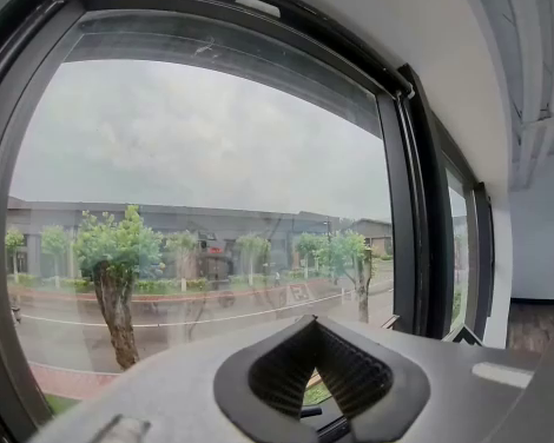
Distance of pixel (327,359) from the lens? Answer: Pixel (327,359) sits about 79 mm away.
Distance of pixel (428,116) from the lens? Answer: Pixel (428,116) sits about 336 mm away.
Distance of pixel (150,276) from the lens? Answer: Pixel (150,276) sits about 231 mm away.
